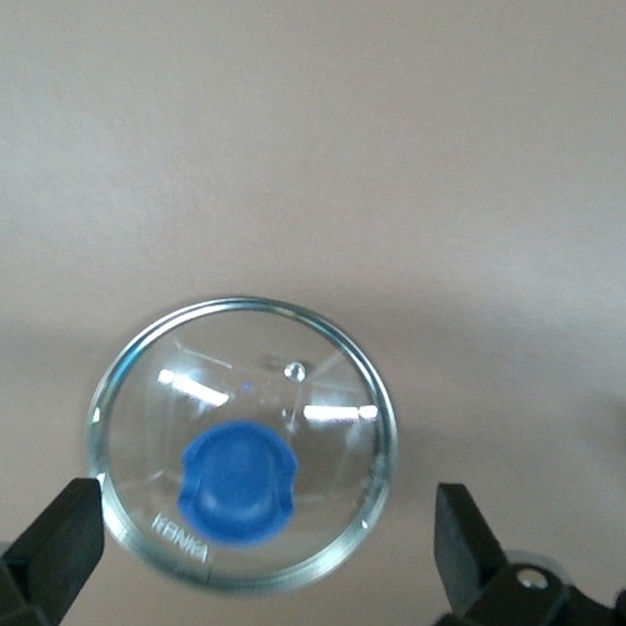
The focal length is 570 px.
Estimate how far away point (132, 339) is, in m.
0.316
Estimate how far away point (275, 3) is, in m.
0.306
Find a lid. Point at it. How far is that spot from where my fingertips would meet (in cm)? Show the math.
Where the fingertips would meet: at (269, 514), depth: about 16.4 cm
Lid: at (244, 441), depth: about 27.1 cm
Ahead = object depth - fingertip depth = 27.1 - 16.4 = 10.7 cm
Right of the fingertips: about -1.9 cm
Down from the fingertips: about 0.5 cm
Straight-line distance = sqrt(ahead^2 + right^2 + down^2) = sqrt(10.7^2 + (-1.9)^2 + 0.5^2) = 10.9 cm
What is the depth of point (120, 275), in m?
0.313
